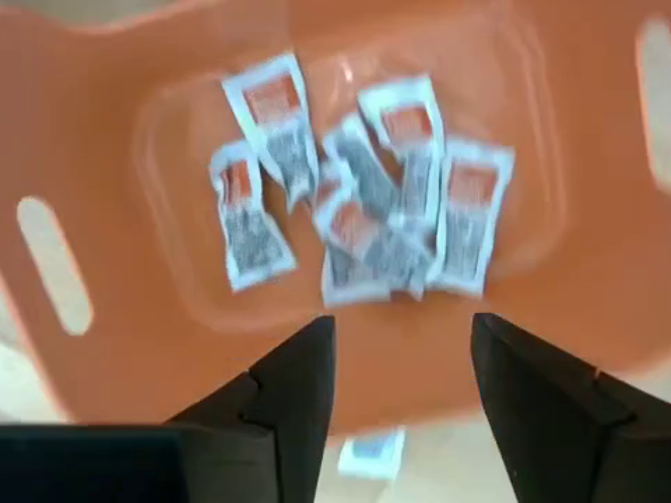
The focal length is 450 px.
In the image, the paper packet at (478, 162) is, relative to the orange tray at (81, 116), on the right.
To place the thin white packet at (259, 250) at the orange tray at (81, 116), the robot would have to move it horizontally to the left in the image.
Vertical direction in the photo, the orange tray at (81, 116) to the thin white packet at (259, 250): down.
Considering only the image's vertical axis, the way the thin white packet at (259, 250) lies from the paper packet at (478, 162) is down.
